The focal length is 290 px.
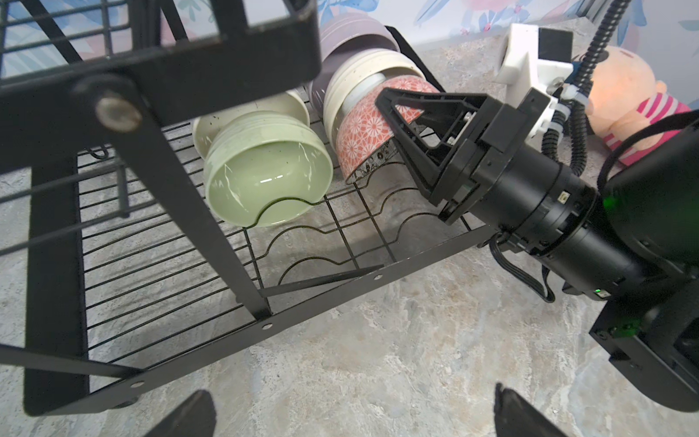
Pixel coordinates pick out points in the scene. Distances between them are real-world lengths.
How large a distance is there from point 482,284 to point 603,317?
11.9 centimetres

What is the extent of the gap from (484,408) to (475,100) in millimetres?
241

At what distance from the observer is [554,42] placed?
0.699 feet

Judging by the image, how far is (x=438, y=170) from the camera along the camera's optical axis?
0.198 meters

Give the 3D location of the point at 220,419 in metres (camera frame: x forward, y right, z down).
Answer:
(0.243, -0.108, 0.160)

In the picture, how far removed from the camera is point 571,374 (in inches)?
10.40

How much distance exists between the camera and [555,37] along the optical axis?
21.4 cm

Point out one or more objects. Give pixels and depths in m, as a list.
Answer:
- green bowl (267, 186): 0.302 m
- lavender bowl (351, 36): 0.296 m
- cream bowl (361, 72): 0.267 m
- patterned bowl (361, 135): 0.240 m

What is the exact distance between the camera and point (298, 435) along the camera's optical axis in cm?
23.8

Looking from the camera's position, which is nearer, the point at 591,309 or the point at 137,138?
the point at 137,138

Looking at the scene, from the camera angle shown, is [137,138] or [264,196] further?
[264,196]

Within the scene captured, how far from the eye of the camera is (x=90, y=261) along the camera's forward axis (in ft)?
1.000

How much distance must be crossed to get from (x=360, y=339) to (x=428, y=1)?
47.8 cm

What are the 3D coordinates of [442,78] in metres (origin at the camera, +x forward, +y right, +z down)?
(0.452, 0.142, -0.197)

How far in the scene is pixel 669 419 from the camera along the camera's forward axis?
248 mm

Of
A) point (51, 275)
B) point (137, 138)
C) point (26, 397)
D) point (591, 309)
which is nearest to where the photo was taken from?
point (137, 138)

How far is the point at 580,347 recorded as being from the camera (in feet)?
0.905

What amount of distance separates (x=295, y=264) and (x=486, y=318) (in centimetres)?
20.1
